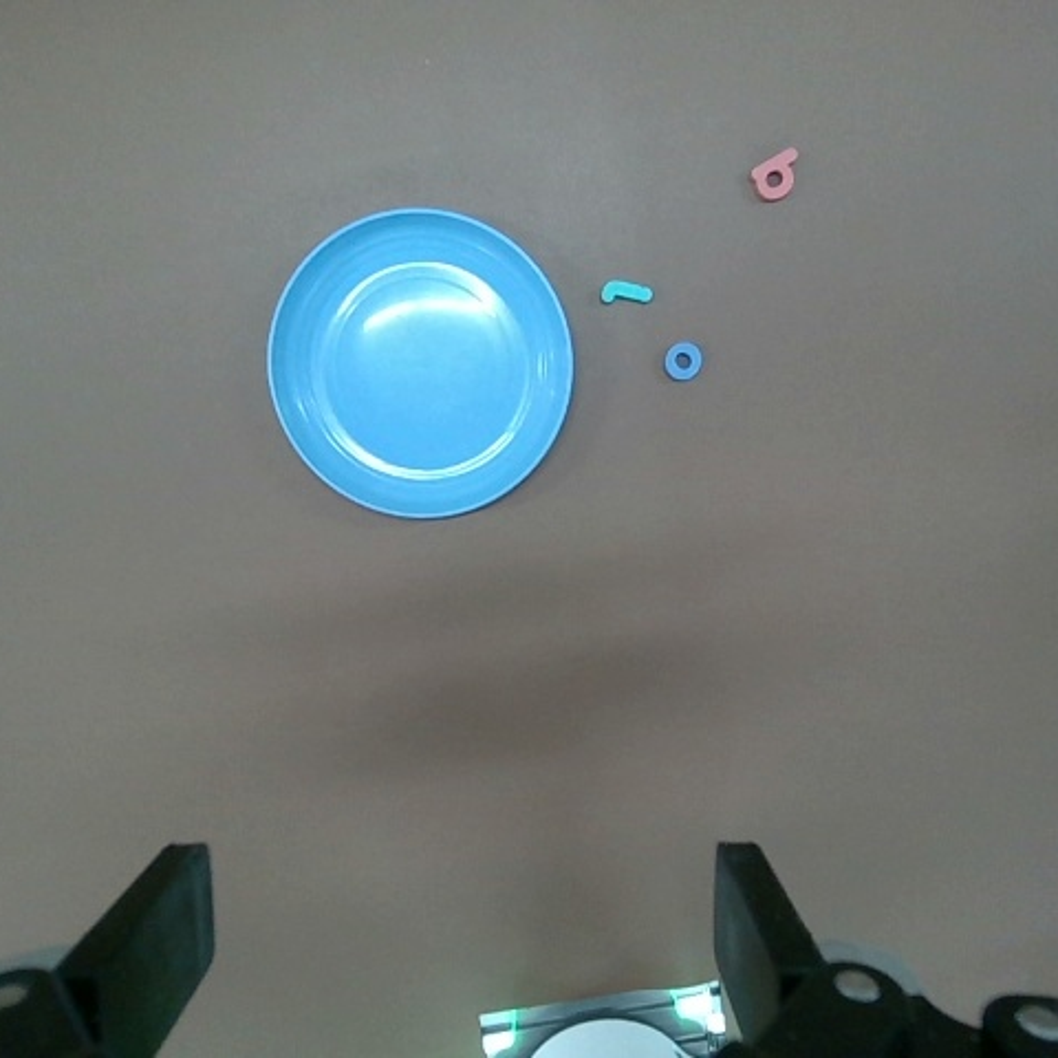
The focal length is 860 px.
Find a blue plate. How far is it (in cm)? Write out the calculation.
Location: (417, 340)
Endpoints: (420, 210), (420, 516)
Span in the image = 516 - 210 = 306 px
True span ≈ 19.7 cm
Distance from the camera = focal length × true span / span in the image = 860 × 19.7 / 306 = 55.4 cm
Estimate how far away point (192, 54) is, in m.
0.536
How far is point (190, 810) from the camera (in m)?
0.631
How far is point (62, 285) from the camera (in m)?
0.560
